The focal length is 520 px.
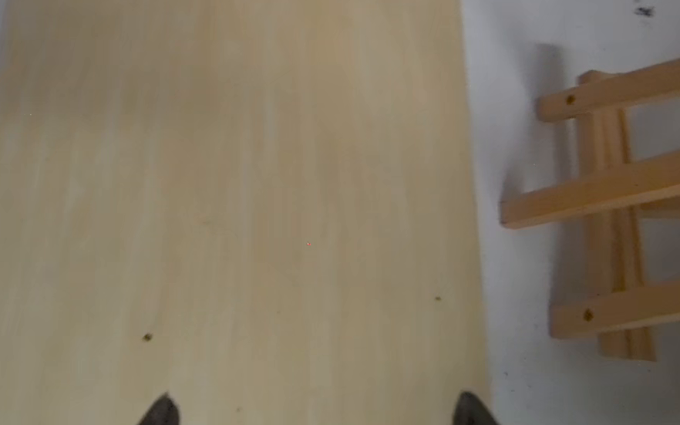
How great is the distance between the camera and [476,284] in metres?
0.363

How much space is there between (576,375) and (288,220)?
0.795 feet

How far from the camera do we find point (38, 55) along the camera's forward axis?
265 millimetres

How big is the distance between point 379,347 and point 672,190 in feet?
0.582

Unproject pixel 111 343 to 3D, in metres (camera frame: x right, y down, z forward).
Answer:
(-0.113, 0.058, 0.263)

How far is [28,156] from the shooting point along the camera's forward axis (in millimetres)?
260

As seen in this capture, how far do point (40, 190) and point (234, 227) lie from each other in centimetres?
10.2

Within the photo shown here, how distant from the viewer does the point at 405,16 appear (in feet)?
1.197

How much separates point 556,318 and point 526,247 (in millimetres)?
49

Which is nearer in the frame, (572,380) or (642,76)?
(642,76)

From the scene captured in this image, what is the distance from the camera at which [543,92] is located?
0.434m

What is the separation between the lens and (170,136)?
28.7 centimetres

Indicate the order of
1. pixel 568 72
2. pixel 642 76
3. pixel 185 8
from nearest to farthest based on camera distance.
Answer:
1. pixel 185 8
2. pixel 642 76
3. pixel 568 72

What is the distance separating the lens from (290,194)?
311 millimetres

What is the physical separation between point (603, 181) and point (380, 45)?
160 millimetres

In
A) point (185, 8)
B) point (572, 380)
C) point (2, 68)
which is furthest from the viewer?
point (572, 380)

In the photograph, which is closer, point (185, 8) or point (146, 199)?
point (146, 199)

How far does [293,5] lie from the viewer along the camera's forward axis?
1.079ft

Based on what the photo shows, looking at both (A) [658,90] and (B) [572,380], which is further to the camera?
(B) [572,380]

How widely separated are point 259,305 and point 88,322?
0.284 ft

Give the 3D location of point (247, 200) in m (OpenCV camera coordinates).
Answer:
(-0.054, -0.008, 0.300)

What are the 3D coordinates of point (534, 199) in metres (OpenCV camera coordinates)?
(0.131, -0.011, 0.365)

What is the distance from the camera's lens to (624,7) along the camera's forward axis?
1.637 feet
